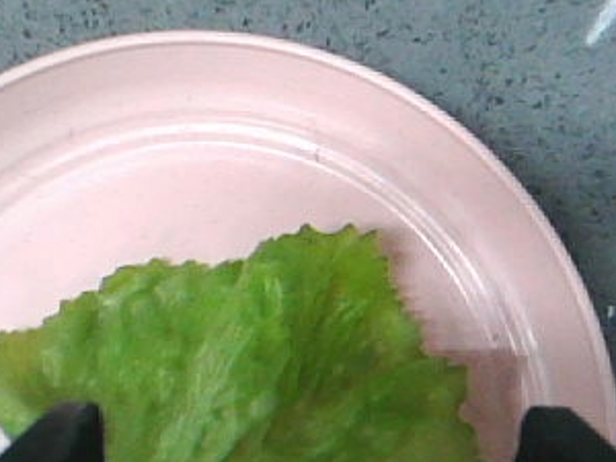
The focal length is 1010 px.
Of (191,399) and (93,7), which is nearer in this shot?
(191,399)

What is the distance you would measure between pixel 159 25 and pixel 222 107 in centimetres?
3.7

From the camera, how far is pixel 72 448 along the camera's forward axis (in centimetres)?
10.3

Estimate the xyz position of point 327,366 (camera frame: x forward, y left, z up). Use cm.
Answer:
(25.2, -0.5, -3.4)

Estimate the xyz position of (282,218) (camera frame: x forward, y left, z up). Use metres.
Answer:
(0.269, 0.007, 0.003)

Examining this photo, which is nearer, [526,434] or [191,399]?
[526,434]

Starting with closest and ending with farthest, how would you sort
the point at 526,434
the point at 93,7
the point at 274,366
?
the point at 526,434 < the point at 274,366 < the point at 93,7

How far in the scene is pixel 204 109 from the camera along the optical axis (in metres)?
0.267

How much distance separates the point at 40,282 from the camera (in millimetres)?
262

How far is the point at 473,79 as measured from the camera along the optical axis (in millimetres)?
289

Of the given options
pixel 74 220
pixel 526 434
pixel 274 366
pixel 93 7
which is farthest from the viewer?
pixel 93 7

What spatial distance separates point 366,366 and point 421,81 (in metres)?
0.084

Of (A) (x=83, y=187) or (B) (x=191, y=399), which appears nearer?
(B) (x=191, y=399)

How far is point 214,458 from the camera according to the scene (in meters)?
0.244

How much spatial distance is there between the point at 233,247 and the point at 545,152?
0.300 ft

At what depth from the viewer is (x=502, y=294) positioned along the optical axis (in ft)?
0.850

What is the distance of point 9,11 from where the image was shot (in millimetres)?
285

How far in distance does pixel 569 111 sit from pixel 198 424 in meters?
0.136

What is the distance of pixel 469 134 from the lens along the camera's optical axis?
0.841 feet

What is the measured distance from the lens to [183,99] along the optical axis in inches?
10.48

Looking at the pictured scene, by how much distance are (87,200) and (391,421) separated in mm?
96

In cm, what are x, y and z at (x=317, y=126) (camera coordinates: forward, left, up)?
(26.6, -0.2, 2.7)
